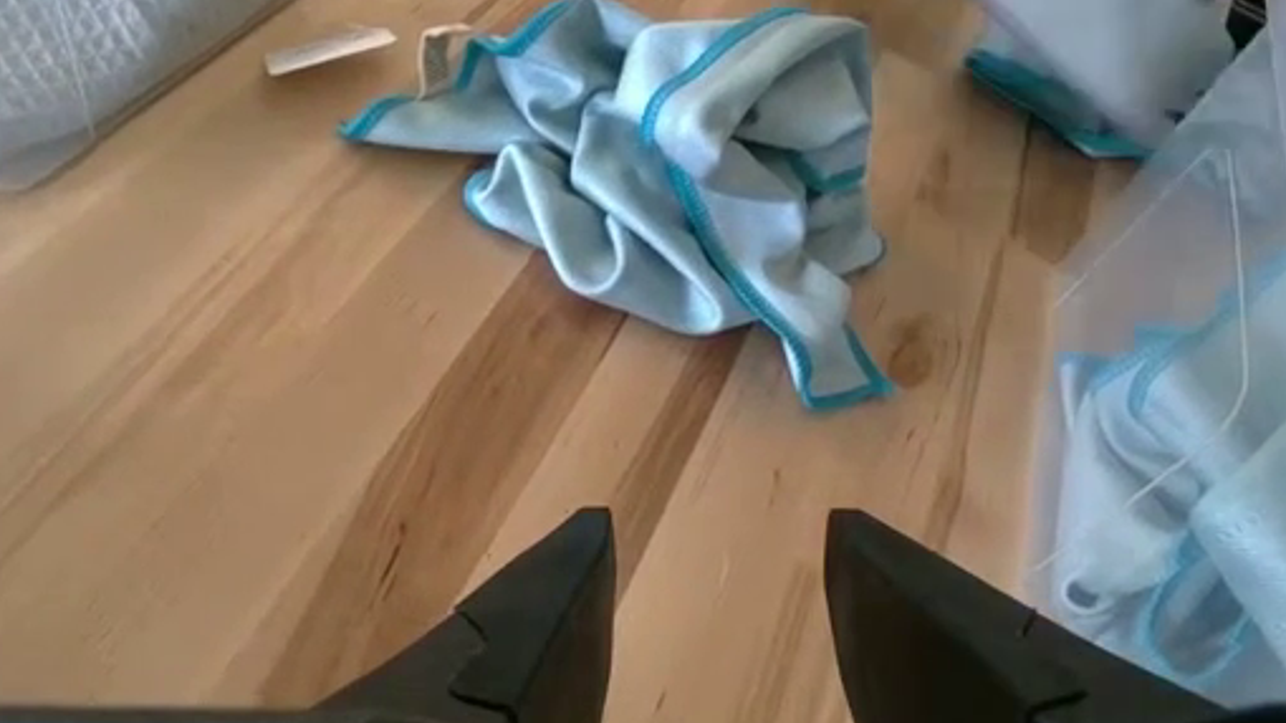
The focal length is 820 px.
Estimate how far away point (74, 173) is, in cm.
28.2
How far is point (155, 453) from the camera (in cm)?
24.3
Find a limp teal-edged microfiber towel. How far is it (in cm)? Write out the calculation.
Position in the image: (675, 132)
Edge pixels: (594, 300), (732, 21)
Size in the image = √((732 − 594)² + (300 − 21)²) = 311 px
Physical size ≈ 11.2 cm
Depth = focal length × physical size ÷ size in the image = 820 × 11.2 ÷ 311 = 29.5 cm
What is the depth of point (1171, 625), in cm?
25.1
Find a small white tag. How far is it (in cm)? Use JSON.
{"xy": [365, 39], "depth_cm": 33.2}
